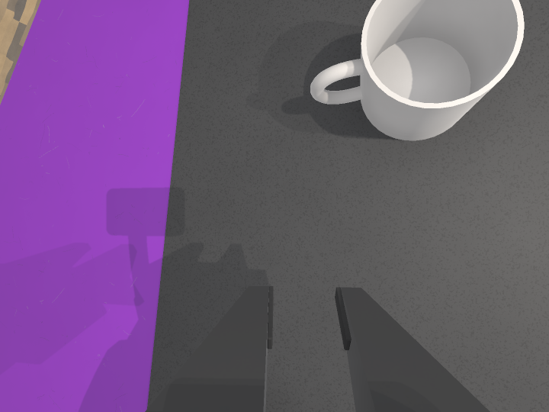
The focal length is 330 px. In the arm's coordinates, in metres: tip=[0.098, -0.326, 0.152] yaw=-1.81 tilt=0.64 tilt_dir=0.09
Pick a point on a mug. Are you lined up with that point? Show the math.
Mug: pixel (427, 62)
Where the gripper would land, going straight down: (334, 249)
Error right in the image: about 0.072 m
Error up in the image: about 0.150 m
Image right, in the arm's axes = (cos(yaw), sin(yaw)) = (cos(-1.81), sin(-1.81)) = (-0.237, -0.972)
Image up, in the arm's axes = (-sin(yaw), cos(yaw)) = (0.972, -0.237)
Move = error right * image right + error up * image up = 0.072 * (-0.237, -0.972) + 0.150 * (0.972, -0.237) = (0.129, -0.106) m
Goal = tip + move = (0.098, -0.326) + (0.129, -0.106) = (0.227, -0.432) m
Distance to move = sqrt(0.129^2 + (-0.106)^2) = 0.167 m
Lined up (within 0.02 m)? 0.167 >= 0.02, so no
